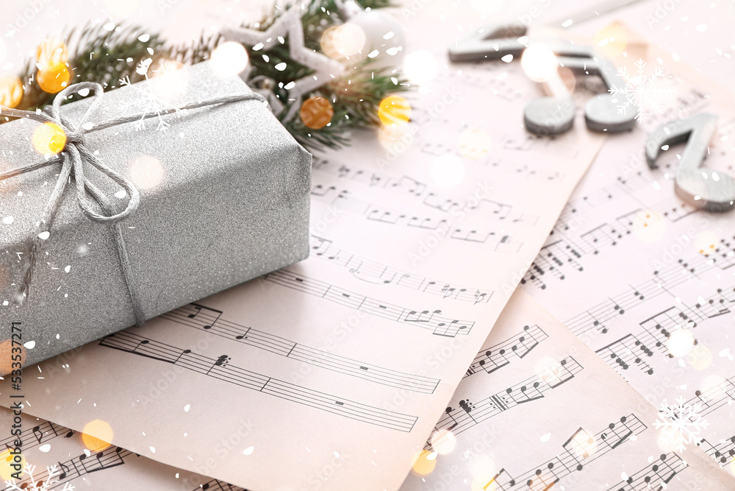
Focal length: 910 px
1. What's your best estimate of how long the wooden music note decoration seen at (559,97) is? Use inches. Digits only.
3.9
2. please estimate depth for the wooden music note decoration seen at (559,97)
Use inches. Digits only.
18.7
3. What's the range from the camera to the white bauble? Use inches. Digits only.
18.0
